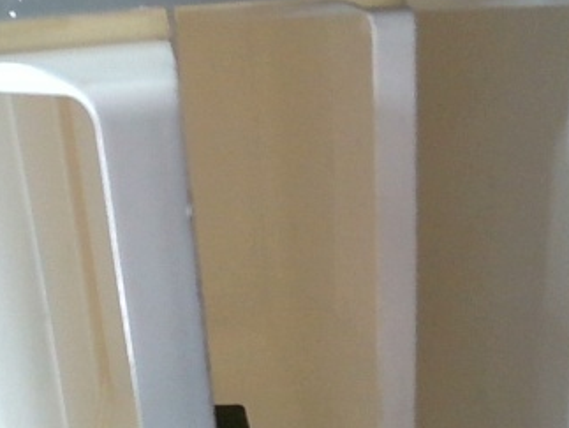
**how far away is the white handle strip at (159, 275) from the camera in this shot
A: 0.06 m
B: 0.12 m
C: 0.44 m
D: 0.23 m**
B

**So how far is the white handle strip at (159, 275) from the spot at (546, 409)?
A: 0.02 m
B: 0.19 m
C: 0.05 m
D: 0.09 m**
B

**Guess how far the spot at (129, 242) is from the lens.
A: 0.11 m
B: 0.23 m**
A

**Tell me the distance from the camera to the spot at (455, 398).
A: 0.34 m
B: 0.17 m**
A

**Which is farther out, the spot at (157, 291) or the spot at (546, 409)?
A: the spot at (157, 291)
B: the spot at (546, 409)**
B

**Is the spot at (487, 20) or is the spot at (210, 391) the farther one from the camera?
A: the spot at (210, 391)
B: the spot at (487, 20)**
B

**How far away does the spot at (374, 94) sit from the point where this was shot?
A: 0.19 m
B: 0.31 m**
A

